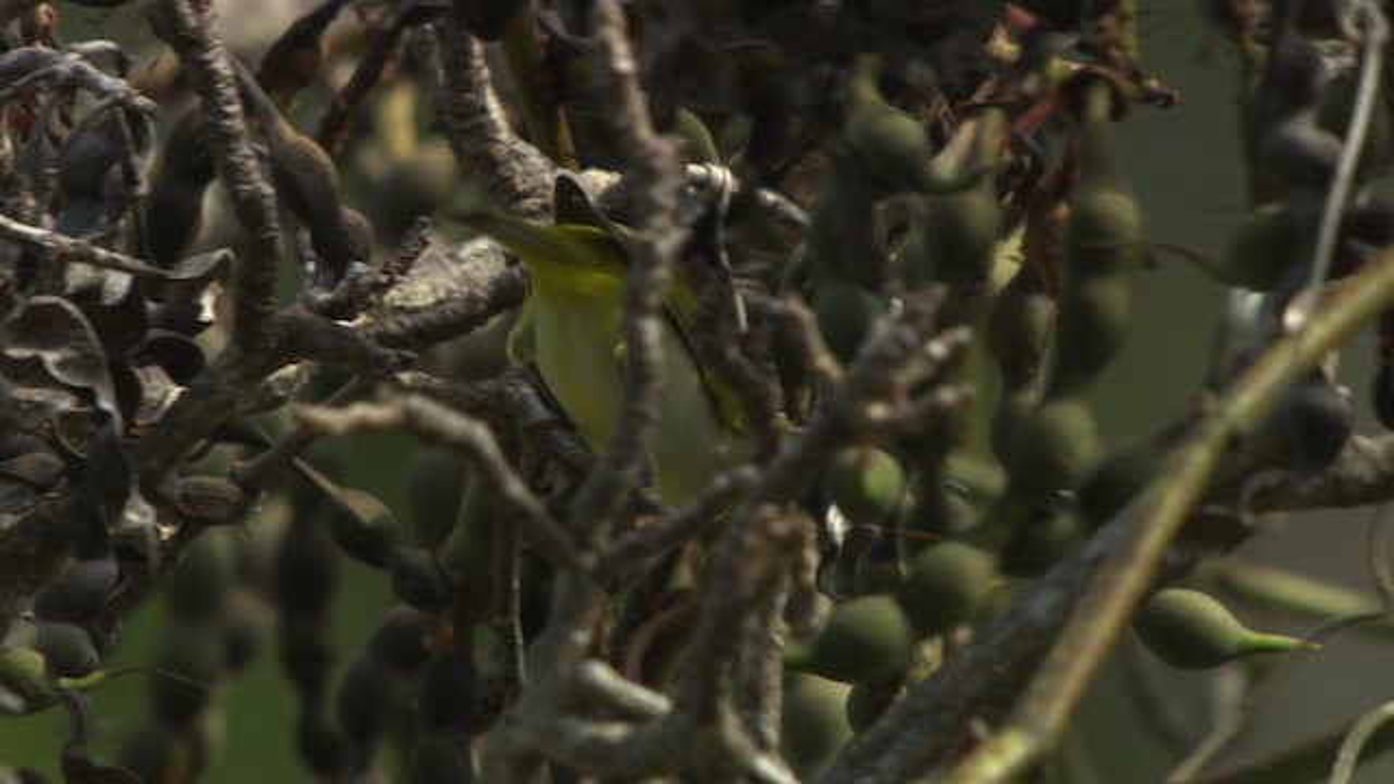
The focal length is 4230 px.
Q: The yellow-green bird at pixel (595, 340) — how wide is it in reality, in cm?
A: approximately 4 cm
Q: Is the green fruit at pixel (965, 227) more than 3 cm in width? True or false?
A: false
